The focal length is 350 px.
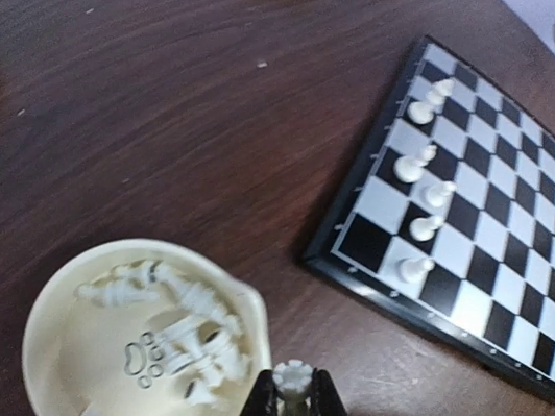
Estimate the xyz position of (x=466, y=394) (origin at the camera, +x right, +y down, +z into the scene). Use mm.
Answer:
(137, 138, 207)

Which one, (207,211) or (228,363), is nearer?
(228,363)

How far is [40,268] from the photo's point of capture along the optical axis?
18.5 centimetres

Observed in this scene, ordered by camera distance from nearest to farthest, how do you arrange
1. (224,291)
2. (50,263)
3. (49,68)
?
(224,291) → (50,263) → (49,68)

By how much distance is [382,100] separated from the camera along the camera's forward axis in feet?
0.941

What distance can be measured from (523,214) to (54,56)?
42.8 centimetres

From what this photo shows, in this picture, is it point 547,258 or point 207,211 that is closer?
point 207,211

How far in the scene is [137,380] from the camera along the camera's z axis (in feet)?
0.544

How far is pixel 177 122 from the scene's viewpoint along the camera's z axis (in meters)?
0.240

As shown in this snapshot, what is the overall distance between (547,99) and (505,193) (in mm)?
245

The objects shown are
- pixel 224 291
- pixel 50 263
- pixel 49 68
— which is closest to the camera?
pixel 224 291

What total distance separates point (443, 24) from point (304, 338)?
398 millimetres

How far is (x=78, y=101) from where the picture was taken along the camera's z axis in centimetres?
23.0

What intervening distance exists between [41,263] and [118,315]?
0.065 metres

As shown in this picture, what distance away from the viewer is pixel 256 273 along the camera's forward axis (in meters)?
0.213

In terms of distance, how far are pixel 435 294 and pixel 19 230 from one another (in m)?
0.279

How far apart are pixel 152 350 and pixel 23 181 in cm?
14.7

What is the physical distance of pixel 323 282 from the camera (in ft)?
0.718

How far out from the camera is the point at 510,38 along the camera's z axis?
1.326 feet

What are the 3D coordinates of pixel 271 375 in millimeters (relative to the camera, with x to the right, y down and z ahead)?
(-2, 45, 88)

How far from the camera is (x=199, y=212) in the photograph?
22.0 centimetres

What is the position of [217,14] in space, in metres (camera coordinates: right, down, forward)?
(-0.057, -0.179, 0.289)
